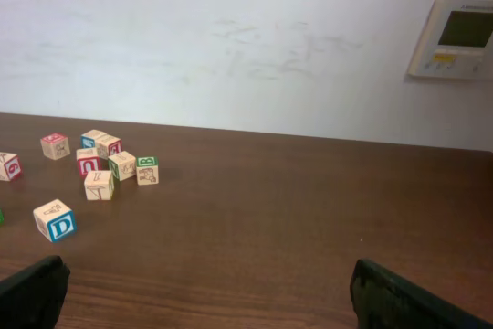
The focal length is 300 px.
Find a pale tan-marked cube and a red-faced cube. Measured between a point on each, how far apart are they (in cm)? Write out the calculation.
Pale tan-marked cube: at (99, 186), depth ≈ 38.2 cm
Red-faced cube: at (2, 164), depth ≈ 40.5 cm
Gap in the image plane ≈ 14.6 cm
Depth gap = 40.5 − 38.2 = 2.3 cm
Straight-line distance = √(gap in the image plane² + depth gap²) = √(14.6² + 2.3²) = 14.8 cm
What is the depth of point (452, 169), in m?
0.538
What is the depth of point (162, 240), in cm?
33.9
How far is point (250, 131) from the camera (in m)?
0.631
